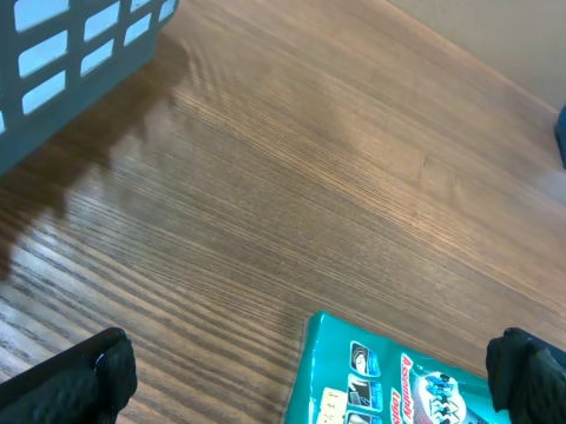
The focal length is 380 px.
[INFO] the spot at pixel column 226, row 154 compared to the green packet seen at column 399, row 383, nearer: The green packet seen at column 399, row 383.
